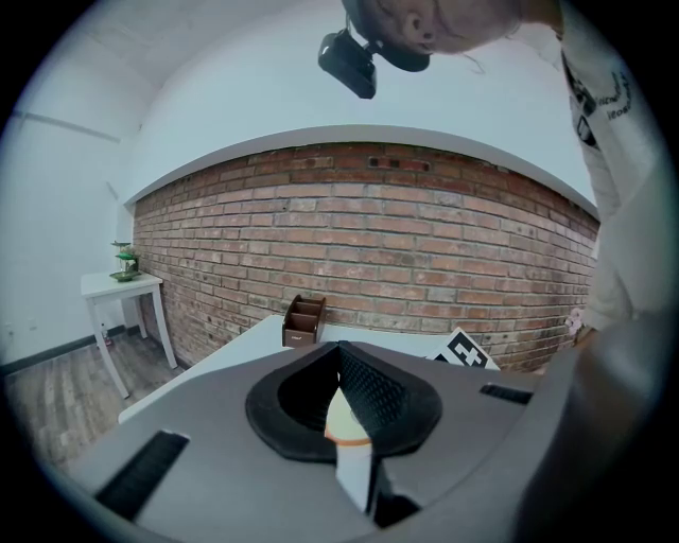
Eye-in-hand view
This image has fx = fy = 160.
(1) Estimate the real-world distance between the surface at 218,207 and the surface at 301,310. A rough figure will do.
Solution: ~672 millimetres.
(2) How far away does the surface at 385,326 sit from the point where this was shot? A rough figure will do.
Solution: ~572 millimetres.
(3) Can you tell how much farther the camera is from the surface at 218,207 than from the surface at 367,265? A rough figure will do.
Solution: ~90 millimetres.
